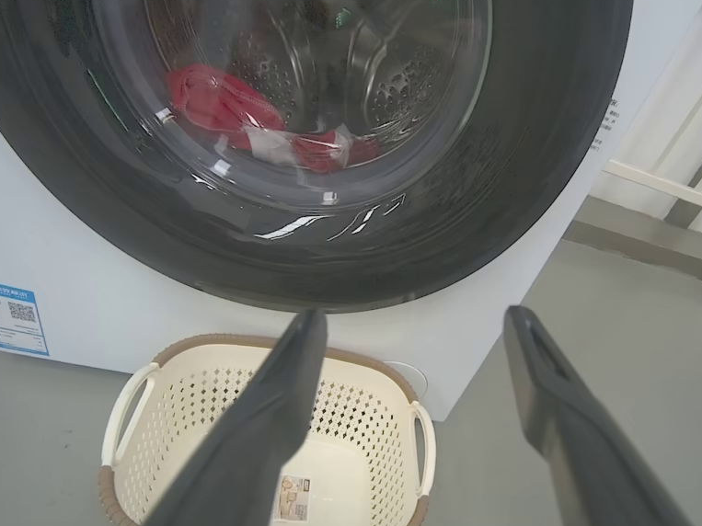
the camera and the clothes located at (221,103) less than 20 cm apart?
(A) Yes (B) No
(B)
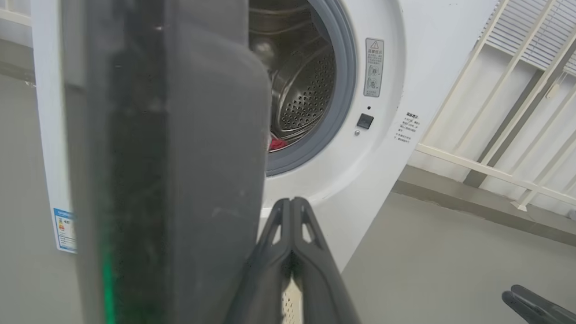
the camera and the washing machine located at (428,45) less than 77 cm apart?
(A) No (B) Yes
(B)
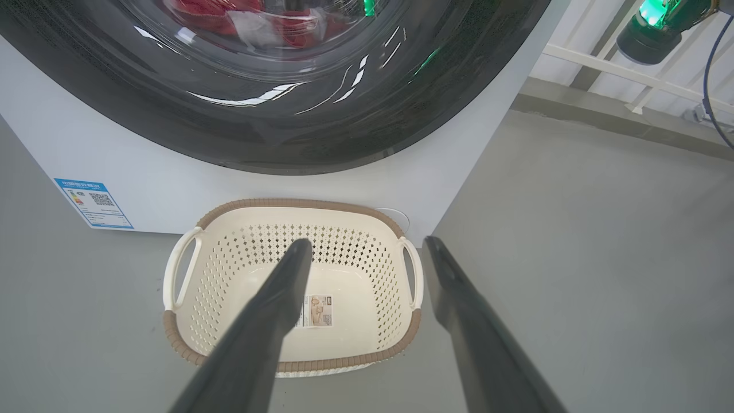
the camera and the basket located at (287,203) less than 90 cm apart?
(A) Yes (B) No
(A)
